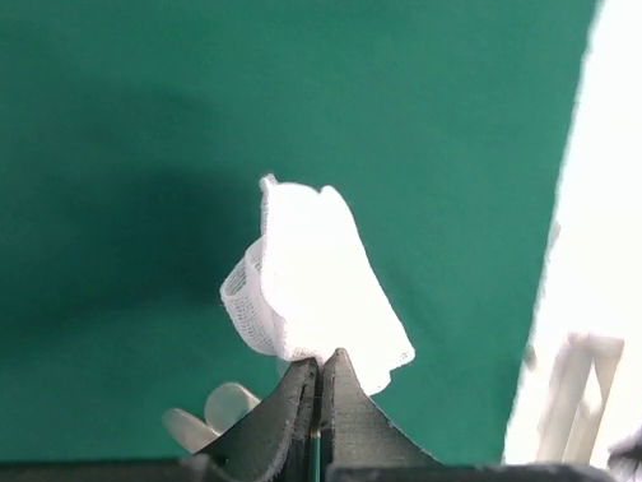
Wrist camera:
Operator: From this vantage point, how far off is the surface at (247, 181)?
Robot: 17.9 cm.
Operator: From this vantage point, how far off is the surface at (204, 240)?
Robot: 17.4 cm.
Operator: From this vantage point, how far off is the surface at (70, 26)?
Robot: 13.5 cm.
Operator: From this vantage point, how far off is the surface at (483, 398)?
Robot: 34.3 cm.
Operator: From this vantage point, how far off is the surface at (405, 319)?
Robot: 25.8 cm.
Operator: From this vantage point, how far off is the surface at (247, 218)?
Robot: 18.2 cm.
